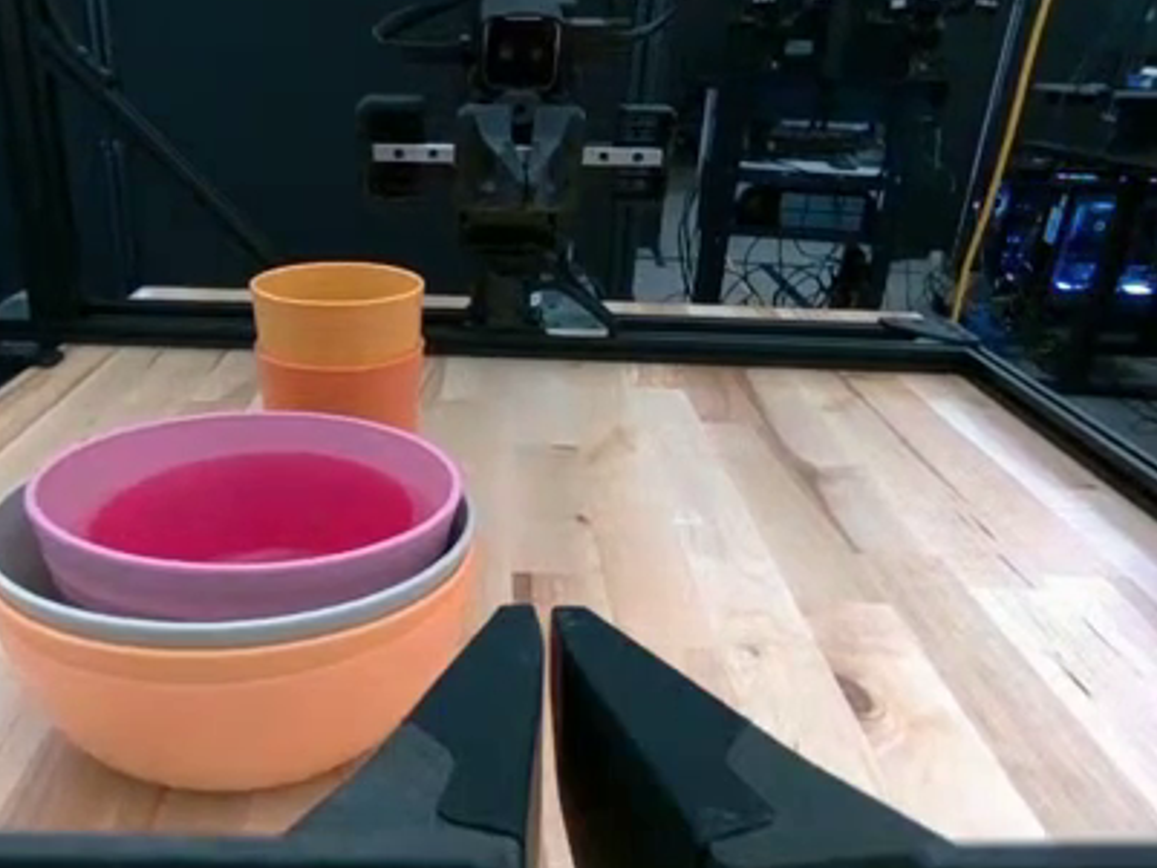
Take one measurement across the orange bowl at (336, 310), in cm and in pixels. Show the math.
Actual size ~ 7.3 cm
Edges: (255, 315), (419, 315)
Size in the image = 419 - 255 = 164 px
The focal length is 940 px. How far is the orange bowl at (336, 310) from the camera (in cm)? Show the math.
Distance from the camera = focal length * actual size / size in the image = 940 * 7.3 / 164 = 41.8 cm
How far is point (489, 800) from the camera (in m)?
0.061
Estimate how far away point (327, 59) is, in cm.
126.7
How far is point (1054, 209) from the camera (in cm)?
296.5
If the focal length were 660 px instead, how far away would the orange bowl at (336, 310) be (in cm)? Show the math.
Distance from the camera = focal length * actual size / size in the image = 660 * 7.3 / 164 = 29.4 cm
